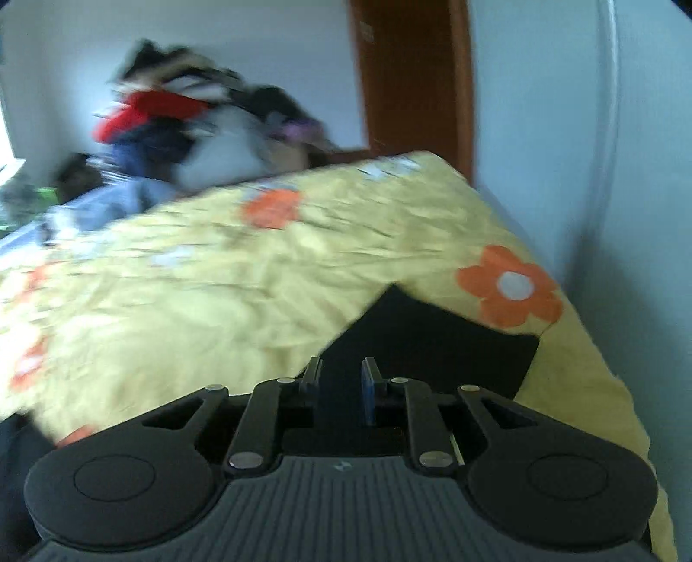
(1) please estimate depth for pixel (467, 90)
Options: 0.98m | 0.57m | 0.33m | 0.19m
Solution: 0.98m
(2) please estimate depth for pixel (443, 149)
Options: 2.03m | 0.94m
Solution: 2.03m
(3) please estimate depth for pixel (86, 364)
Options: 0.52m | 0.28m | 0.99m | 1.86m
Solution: 0.28m
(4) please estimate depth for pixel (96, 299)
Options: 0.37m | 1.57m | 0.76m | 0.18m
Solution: 0.37m
